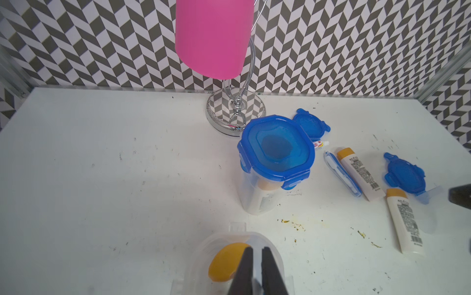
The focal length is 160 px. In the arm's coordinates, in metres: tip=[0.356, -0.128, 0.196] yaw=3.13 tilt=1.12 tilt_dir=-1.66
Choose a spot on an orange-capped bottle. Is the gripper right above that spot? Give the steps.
Orange-capped bottle: at (227, 263)
Where the gripper would land: (231, 275)
Gap right in the picture ≈ -0.012 m
Gap up in the picture ≈ -0.002 m
Picture right, in the arm's axes = (cos(yaw), sin(yaw)) = (cos(3.13), sin(3.13)) = (-1.000, 0.012)
Picture up, in the arm's axes = (-sin(yaw), cos(yaw)) = (-0.012, -1.000)
Move = gap right × picture right + gap up × picture up = -0.012 × (-1.000, 0.012) + (-0.002) × (-0.012, -1.000) = (0.012, 0.002) m
Target = tip + move = (0.356, -0.128) + (0.012, 0.002) = (0.368, -0.126) m
Length of the move = √(0.012² + 0.002²) = 0.012 m
Lined up (within 0.02 m)? 0.012 < 0.02, so yes
